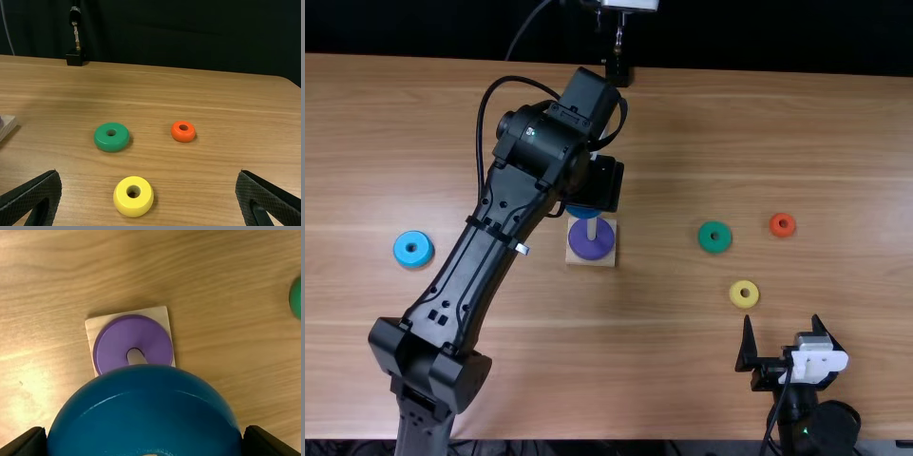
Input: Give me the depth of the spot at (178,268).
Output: roughly 29.3 centimetres
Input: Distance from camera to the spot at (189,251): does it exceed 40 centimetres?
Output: no
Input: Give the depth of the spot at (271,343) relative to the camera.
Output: roughly 32.5 centimetres
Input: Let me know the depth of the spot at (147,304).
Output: roughly 29.3 centimetres
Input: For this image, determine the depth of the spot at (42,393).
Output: roughly 28.9 centimetres
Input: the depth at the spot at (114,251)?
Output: roughly 28.0 centimetres
